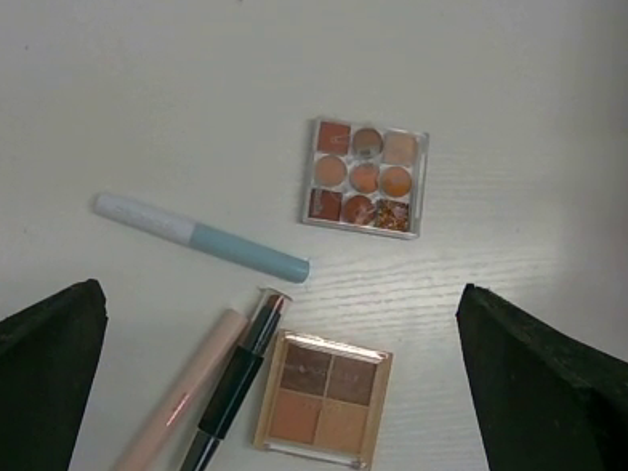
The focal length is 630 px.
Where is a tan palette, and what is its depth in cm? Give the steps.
Pixel: (326, 385)
Endpoints: (312, 457), (337, 342)
Apparent span = √((337 − 312)² + (457 − 342)²) = 118 px
Real span ≈ 6.5 cm
Distance = focal length × real span ÷ apparent span = 630 × 6.5 ÷ 118 = 34.7 cm
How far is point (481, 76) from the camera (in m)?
0.401
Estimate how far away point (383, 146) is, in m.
0.380
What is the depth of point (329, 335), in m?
0.363
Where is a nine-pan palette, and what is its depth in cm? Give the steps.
Pixel: (364, 170)
Endpoints: (308, 169), (421, 186)
Apparent span = √((421 − 308)² + (186 − 169)²) = 114 px
Real span ≈ 6.9 cm
Distance = focal length × real span ÷ apparent span = 630 × 6.9 ÷ 114 = 38.1 cm
